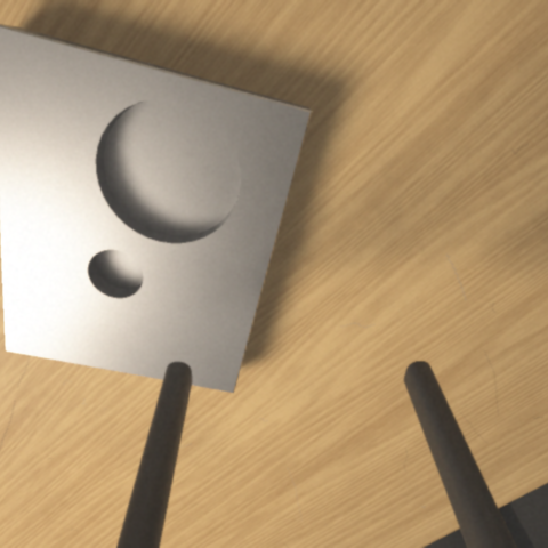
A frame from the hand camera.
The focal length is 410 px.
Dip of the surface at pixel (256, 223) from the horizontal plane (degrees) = 0
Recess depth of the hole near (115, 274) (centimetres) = 0.7
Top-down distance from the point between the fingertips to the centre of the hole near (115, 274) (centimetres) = 6.0
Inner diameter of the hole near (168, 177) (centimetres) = 4.1
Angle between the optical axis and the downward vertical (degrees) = 27
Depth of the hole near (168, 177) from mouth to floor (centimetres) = 0.6
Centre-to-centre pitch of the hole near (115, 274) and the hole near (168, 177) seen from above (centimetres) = 3.7
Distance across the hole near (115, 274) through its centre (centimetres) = 1.7
